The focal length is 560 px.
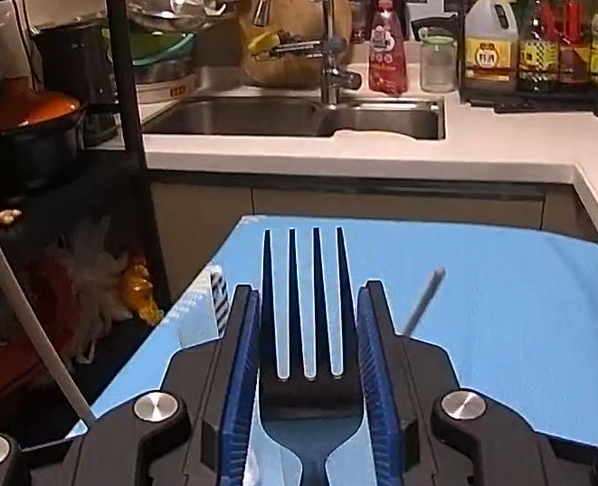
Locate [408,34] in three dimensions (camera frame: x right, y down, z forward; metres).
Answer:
(0.296, -0.553, 1.398)

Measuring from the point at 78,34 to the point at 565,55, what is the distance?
109.4 cm

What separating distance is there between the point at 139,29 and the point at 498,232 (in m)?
1.001

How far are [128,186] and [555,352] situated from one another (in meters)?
0.836

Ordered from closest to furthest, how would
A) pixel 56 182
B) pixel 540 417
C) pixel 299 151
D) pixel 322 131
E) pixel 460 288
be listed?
pixel 540 417, pixel 460 288, pixel 56 182, pixel 299 151, pixel 322 131

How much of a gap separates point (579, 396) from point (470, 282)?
0.216m

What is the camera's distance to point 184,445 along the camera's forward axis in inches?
3.15

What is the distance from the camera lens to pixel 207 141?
1091mm

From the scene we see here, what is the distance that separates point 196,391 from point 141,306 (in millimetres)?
1127

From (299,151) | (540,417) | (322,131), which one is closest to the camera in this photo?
(540,417)

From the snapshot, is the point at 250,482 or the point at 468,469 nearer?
the point at 468,469

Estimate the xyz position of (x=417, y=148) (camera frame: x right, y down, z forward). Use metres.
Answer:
(0.215, -0.168, 0.983)

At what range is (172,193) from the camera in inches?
42.75

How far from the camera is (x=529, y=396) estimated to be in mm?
488

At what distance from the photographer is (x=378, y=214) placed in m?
0.995

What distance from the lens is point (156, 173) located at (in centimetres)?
107.5

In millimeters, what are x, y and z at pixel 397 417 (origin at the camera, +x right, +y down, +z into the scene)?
(15, 28, 84)

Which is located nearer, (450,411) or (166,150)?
(450,411)

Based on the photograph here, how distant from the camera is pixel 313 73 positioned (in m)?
1.371

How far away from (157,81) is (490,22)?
33.61 inches

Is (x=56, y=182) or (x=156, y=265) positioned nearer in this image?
(x=56, y=182)

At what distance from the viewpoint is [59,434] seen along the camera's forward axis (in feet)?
2.828

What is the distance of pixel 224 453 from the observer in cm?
8.0
